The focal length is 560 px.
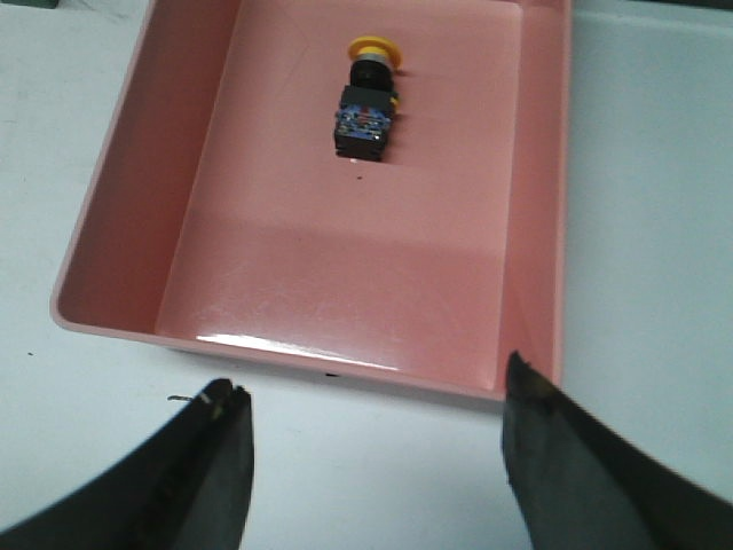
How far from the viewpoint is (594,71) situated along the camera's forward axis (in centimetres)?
41.9

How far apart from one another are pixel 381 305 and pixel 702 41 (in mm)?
315

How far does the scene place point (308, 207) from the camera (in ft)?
1.26

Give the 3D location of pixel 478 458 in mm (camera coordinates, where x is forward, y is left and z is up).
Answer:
(336, -68, -117)

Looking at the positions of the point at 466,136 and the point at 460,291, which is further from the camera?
the point at 466,136

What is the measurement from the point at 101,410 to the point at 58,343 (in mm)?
53

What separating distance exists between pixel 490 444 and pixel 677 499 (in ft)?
0.93

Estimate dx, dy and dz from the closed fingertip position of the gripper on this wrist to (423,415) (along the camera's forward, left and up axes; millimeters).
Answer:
(227, -33, -61)

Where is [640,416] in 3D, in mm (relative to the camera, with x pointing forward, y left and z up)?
(343, -167, -93)

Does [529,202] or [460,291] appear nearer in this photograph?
[529,202]

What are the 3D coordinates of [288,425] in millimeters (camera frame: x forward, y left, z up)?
(343, 46, -99)

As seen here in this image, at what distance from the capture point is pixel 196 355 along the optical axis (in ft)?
1.17

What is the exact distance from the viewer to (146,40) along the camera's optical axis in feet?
1.03

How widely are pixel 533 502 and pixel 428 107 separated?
347mm

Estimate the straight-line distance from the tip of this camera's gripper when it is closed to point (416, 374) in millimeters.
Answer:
236

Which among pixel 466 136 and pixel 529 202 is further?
pixel 466 136

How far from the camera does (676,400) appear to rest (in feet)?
1.13

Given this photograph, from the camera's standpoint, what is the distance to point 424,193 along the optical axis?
0.39 meters

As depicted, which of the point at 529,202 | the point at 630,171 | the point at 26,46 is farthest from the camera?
the point at 26,46

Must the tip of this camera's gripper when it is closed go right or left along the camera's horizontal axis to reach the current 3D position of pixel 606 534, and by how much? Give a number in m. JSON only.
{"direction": "right", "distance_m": 0.026}

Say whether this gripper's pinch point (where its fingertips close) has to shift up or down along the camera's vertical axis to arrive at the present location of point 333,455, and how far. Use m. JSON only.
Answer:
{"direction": "down", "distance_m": 0.084}

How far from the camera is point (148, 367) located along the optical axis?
14.00 inches

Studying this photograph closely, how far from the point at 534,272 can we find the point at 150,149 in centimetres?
22.8

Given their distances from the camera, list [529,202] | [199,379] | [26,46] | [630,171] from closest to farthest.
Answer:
1. [529,202]
2. [199,379]
3. [630,171]
4. [26,46]

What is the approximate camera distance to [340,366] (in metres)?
0.27

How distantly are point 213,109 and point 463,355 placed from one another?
24.6cm

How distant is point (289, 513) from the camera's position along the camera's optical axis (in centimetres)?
32.9
